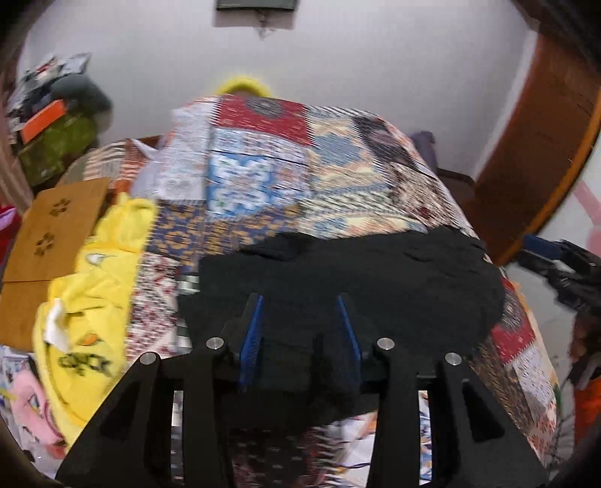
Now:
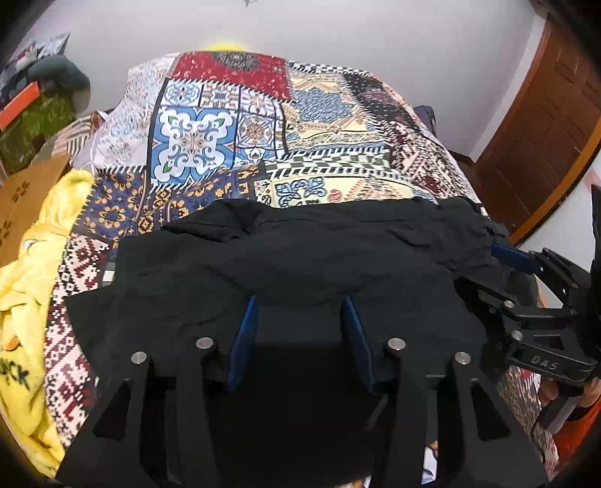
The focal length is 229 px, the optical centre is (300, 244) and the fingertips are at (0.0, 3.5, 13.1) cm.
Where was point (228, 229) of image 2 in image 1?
[287, 253]
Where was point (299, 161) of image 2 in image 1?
[325, 202]
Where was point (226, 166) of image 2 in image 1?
[270, 204]
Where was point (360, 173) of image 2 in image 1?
[370, 212]
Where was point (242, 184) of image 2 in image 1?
[288, 221]
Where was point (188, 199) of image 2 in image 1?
[247, 230]
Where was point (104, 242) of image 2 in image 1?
[175, 260]
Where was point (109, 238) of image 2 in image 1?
[178, 257]
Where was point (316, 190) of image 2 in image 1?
[341, 226]
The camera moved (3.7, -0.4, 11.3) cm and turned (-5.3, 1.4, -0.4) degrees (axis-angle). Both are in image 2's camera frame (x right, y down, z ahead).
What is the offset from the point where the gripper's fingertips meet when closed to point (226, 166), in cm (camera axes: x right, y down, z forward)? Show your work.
In image 1: (270, 204)
Lens distortion: too large to triangulate
Depth ~ 31.2 cm
Right of the camera ~ -10.9 cm
Down from the camera ~ -11.4 cm
From the fingertips = (right, down, depth) - fingertips = (-10.9, -11.4, 31.2) - (0.0, 3.5, 13.1) = (-10.9, -14.9, 18.1) cm
Between the fingers? no
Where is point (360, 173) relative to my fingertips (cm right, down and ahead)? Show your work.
In image 1: (370, 212)
Lens distortion: too large to triangulate
Depth ~ 24.7 cm
Right of the camera ~ 6.8 cm
Down from the camera ~ -8.1 cm
From the fingertips = (right, down, depth) - fingertips = (6.8, -8.1, 24.7) - (0.0, 3.5, 13.1) = (6.8, -11.6, 11.6) cm
Between the fingers? no
